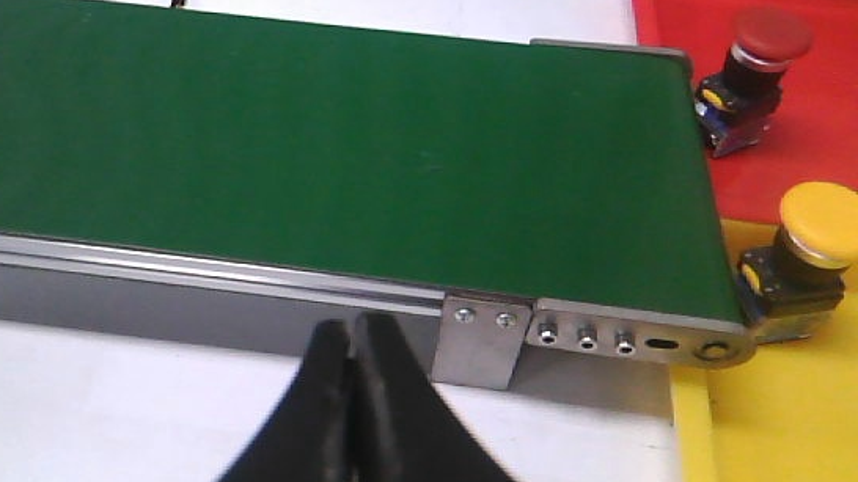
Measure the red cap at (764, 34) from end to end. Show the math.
True size ≈ 3.5 cm
Endpoints: (736, 34), (811, 34)
Size in pixels = 811 - 736 = 75 px
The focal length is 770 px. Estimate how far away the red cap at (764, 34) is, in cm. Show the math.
Depth = focal length × true size / size in pixels = 770 × 3.5 / 75 = 35.9 cm
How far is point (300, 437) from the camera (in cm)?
8.0
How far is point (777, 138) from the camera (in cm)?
43.6
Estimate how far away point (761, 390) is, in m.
0.34
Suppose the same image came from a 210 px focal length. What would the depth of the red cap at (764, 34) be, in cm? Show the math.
Depth = focal length × true size / size in pixels = 210 × 3.5 / 75 = 9.8 cm
